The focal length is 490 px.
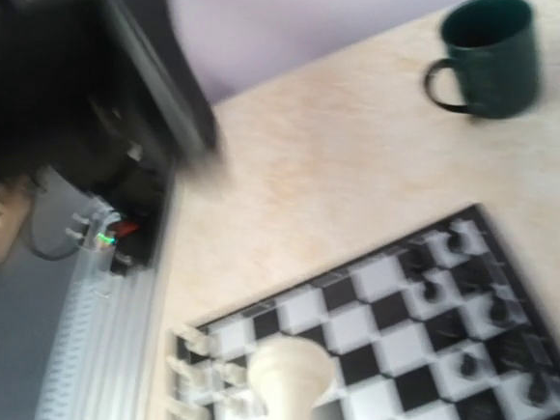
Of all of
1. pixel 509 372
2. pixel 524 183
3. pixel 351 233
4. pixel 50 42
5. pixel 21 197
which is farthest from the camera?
pixel 21 197

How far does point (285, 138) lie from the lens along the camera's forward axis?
56.7 centimetres

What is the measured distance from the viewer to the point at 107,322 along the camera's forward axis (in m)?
0.502

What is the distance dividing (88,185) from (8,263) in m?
0.294

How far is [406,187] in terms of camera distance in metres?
0.435

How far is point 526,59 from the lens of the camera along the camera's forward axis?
0.383m

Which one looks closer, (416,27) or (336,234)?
(336,234)

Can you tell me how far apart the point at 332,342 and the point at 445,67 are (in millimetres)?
253

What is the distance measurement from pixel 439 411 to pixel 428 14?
1.741ft

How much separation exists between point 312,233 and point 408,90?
200mm

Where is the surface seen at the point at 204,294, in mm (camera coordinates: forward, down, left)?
(466, 81, 73)

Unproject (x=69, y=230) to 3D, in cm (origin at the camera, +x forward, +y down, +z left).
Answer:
(65.9, 2.9, 29.6)

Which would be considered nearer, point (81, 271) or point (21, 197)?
point (81, 271)

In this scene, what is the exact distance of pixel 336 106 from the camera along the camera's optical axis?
22.06 inches

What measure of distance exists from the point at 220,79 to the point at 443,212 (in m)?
0.425

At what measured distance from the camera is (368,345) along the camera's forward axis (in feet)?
1.107

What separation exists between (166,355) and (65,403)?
126 mm

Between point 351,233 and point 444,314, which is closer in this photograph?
point 444,314

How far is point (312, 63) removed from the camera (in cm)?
65.1

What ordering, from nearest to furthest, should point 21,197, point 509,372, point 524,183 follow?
point 509,372, point 524,183, point 21,197

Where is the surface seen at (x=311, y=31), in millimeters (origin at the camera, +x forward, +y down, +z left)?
(650, -244, -43)

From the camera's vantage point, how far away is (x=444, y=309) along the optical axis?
0.328m

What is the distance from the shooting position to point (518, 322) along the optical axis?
0.976 ft
